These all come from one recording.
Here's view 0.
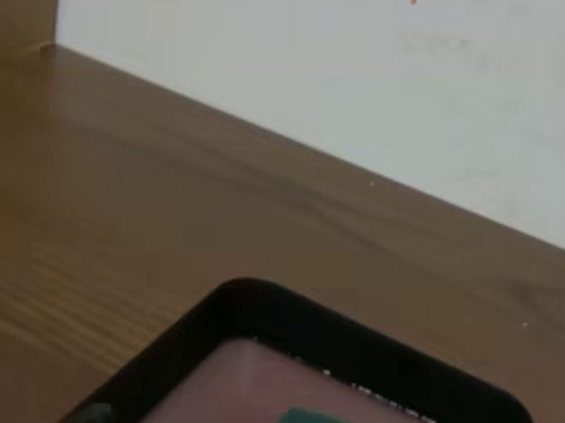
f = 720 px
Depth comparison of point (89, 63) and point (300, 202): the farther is point (89, 63).
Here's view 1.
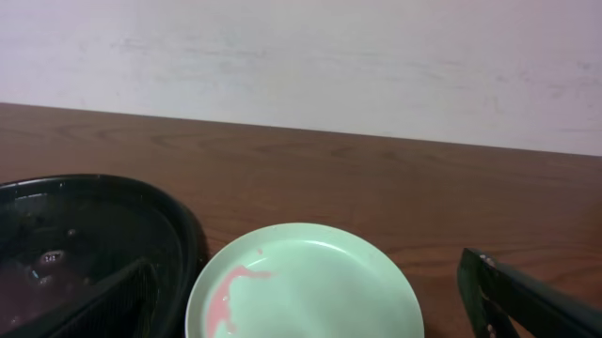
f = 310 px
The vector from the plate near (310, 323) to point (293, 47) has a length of 454mm.
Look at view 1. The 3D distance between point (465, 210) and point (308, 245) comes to 235mm.
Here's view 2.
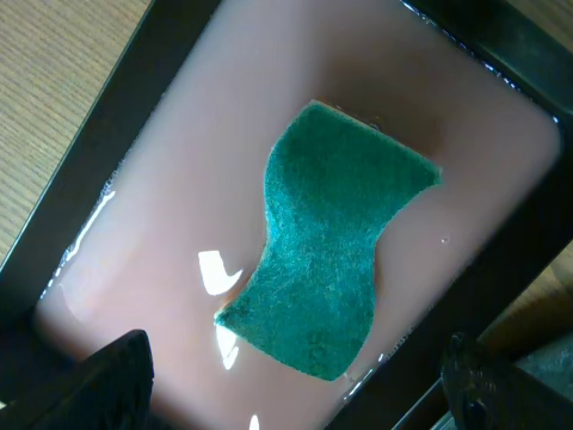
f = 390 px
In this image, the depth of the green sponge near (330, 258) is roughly 174mm.
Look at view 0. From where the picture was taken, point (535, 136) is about 586mm away.
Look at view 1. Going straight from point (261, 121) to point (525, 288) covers 583mm.
